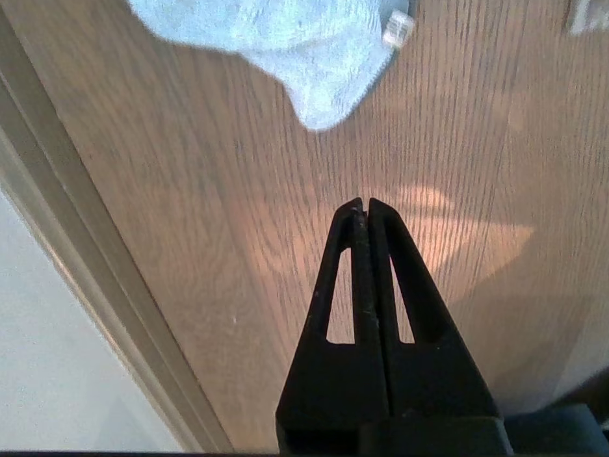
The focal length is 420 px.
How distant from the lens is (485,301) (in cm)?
46.4

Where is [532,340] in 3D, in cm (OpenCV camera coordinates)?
(27.6, 13.6, 49.8)

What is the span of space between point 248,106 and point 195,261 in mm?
187

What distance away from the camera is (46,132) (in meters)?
0.352

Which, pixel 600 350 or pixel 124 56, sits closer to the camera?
pixel 124 56

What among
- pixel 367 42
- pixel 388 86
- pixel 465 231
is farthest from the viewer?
pixel 465 231

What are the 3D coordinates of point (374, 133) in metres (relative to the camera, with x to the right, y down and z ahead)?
(0.058, -0.078, 0.353)

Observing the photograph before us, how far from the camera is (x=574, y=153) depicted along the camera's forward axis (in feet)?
1.129

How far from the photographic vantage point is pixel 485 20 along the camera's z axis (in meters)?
0.290

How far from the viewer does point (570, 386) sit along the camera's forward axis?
21.48 inches

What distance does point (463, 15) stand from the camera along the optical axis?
0.290 metres

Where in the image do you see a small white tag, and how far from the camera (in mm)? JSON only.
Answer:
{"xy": [397, 28], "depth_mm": 285}

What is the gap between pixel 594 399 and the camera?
558mm

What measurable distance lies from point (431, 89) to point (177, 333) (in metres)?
0.409

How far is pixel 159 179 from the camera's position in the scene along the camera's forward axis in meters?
0.396

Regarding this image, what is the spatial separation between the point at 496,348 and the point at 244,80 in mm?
427

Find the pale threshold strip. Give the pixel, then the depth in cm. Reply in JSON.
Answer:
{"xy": [75, 210], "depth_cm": 38.2}

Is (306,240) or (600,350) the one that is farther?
(600,350)

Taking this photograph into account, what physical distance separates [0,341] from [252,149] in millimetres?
236
